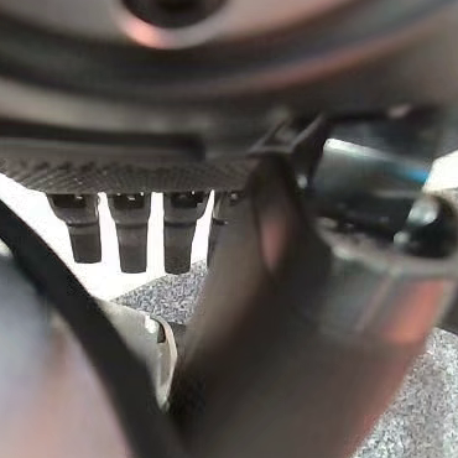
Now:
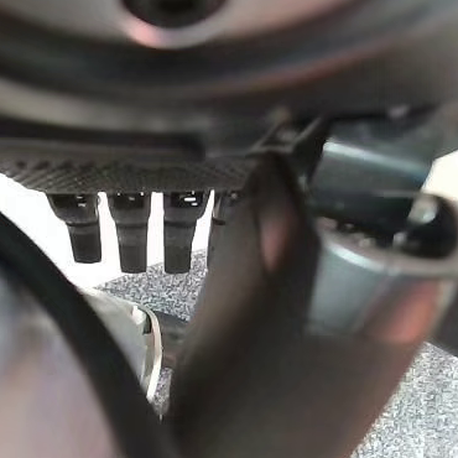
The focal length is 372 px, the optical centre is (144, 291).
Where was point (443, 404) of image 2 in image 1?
out of view
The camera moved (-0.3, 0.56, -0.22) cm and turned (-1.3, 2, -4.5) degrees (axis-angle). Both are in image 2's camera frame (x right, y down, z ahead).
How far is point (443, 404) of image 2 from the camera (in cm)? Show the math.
Match in image 1: out of view, so can't triangulate
Estimated depth ≈ 53.2 cm
